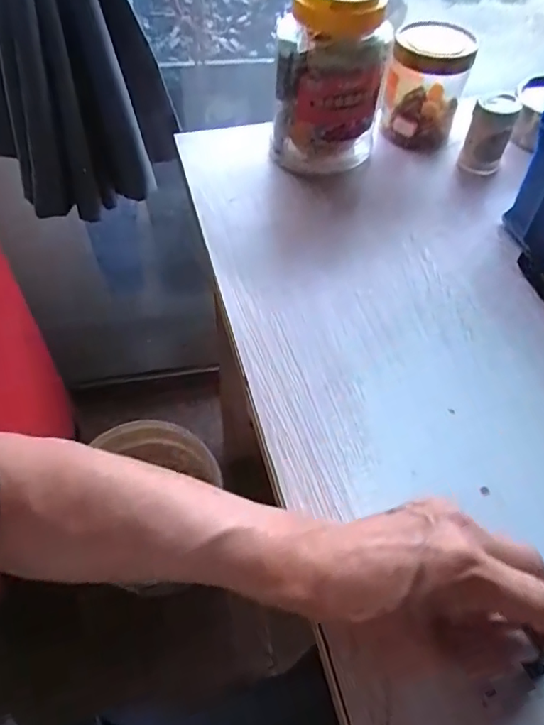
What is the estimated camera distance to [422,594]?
27.4 cm

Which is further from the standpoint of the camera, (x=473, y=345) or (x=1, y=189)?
(x=1, y=189)

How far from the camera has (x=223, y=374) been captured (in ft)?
4.34

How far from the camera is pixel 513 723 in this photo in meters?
0.30

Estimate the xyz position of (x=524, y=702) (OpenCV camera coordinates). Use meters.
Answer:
(0.140, 0.189, 0.309)

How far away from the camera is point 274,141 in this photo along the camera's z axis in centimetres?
61.1

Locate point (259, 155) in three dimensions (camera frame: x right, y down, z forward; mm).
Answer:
(-14, -237, 628)

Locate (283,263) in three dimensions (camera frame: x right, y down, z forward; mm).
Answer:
(11, -95, 527)

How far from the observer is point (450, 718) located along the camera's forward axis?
11.85 inches

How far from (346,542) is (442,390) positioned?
173 mm

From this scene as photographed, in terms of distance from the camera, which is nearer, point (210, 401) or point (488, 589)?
point (488, 589)

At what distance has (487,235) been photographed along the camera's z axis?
1.830 feet

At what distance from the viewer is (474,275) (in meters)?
0.52

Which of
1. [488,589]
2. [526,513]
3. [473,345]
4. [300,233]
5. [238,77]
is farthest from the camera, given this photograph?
[238,77]

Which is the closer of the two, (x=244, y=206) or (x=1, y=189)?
(x=244, y=206)

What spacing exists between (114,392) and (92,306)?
8.31 inches

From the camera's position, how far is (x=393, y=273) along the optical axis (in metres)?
0.51

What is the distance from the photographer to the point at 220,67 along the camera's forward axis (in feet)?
3.37

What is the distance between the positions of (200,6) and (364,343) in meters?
0.83

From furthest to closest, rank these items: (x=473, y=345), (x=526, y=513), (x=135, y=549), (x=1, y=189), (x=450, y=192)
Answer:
(x=1, y=189)
(x=450, y=192)
(x=473, y=345)
(x=526, y=513)
(x=135, y=549)

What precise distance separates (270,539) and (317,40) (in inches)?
17.68

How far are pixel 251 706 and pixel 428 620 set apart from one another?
1.045ft

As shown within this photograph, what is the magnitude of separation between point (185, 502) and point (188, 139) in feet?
1.50
